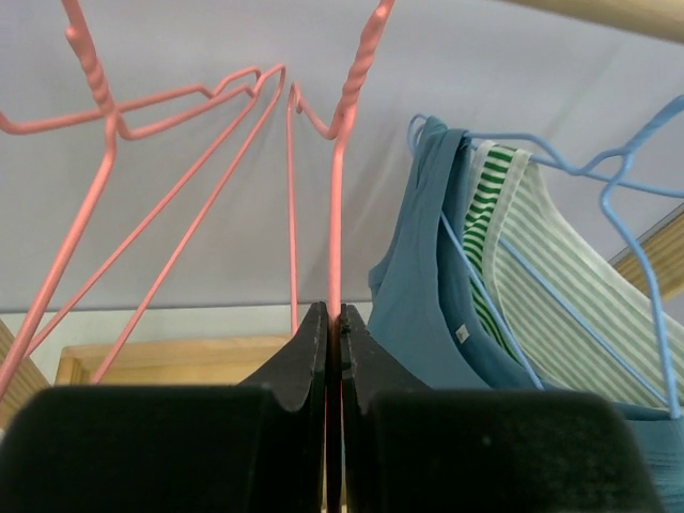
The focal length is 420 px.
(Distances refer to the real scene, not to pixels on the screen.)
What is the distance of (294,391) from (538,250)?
319 mm

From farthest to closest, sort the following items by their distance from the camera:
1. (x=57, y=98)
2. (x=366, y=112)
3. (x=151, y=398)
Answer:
(x=366, y=112) → (x=57, y=98) → (x=151, y=398)

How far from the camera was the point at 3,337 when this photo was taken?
0.276 meters

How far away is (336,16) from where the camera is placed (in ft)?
1.060

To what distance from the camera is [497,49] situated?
377mm

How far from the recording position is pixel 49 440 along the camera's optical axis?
0.031m

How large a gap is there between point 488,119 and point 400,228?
0.159 m

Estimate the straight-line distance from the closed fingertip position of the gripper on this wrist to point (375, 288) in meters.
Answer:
0.314

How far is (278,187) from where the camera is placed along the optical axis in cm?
46.4

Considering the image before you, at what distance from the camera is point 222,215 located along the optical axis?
0.483 meters

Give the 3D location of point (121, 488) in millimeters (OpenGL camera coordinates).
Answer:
(-16, -16, -29)

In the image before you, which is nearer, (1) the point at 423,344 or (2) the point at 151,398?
(2) the point at 151,398

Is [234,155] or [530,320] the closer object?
[530,320]

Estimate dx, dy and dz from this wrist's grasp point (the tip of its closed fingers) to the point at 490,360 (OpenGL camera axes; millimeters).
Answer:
(111, -56, -161)

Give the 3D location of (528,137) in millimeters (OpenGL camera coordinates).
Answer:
(205, 136, -458)

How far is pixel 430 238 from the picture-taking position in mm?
357

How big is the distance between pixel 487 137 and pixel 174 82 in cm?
31.9

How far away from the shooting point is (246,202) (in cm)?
47.3

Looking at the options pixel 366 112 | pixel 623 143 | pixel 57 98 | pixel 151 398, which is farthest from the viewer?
pixel 623 143

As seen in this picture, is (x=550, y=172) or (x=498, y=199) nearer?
(x=498, y=199)

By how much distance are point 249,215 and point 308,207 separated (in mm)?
70

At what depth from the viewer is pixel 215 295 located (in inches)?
24.47

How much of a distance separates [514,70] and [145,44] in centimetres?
32.7

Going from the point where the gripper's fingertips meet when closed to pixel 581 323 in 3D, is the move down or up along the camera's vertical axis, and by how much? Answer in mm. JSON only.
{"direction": "down", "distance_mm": 31}

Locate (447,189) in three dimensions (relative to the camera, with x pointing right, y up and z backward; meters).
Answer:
(0.086, 0.059, -0.346)

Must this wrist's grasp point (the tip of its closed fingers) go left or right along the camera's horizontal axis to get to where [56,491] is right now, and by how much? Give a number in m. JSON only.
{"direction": "left", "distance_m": 0.018}

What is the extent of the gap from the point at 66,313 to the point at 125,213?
8.89 inches
